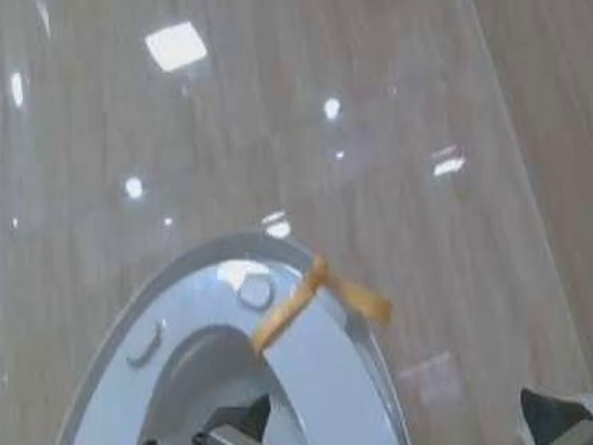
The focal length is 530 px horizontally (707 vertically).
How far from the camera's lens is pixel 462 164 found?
0.843 m

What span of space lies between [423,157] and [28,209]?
696mm

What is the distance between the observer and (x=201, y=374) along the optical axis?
59.1 cm

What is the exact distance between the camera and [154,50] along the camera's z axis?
3.386 ft

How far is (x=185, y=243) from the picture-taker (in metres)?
0.922

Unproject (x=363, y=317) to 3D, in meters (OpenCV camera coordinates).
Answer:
(0.069, 0.073, 0.529)

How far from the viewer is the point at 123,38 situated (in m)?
1.054

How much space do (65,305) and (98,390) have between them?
0.387 m

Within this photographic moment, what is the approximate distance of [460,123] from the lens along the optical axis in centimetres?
86.4

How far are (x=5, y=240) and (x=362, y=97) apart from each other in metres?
0.651

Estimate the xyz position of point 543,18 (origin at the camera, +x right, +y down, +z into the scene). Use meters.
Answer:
(0.317, -0.198, 0.640)

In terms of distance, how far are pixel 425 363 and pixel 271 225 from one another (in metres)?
0.308

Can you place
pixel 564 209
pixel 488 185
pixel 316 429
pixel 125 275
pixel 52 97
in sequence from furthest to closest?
pixel 52 97, pixel 125 275, pixel 488 185, pixel 564 209, pixel 316 429

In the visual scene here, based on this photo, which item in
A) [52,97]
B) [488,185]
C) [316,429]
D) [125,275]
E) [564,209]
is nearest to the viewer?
[316,429]

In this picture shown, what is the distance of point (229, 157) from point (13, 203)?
391 millimetres

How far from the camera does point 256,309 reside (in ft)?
1.858

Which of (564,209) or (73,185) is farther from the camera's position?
(73,185)

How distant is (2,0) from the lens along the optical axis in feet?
3.717

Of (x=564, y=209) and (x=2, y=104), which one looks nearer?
(x=564, y=209)

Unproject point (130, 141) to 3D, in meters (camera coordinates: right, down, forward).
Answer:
(-0.290, -0.107, 0.993)

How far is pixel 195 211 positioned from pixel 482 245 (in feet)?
1.587

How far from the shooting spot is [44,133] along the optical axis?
3.388ft
